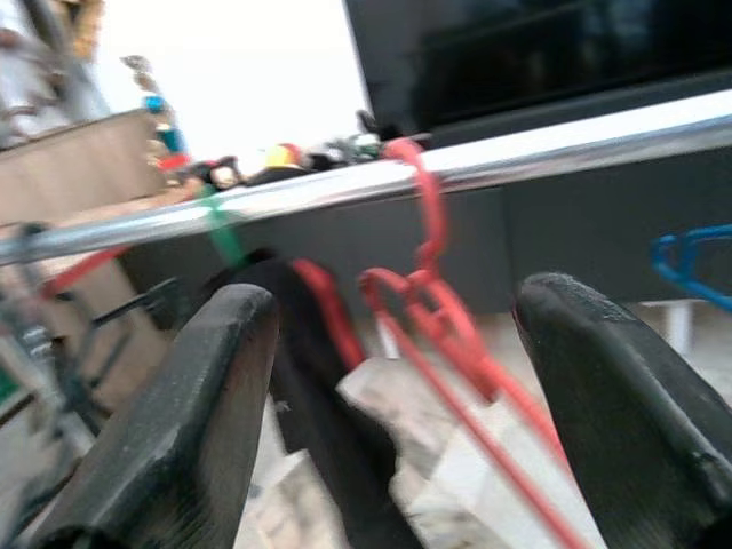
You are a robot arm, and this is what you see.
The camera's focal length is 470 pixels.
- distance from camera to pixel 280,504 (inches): 41.4
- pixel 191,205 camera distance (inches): 11.5
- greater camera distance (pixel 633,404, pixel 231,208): pixel 231,208
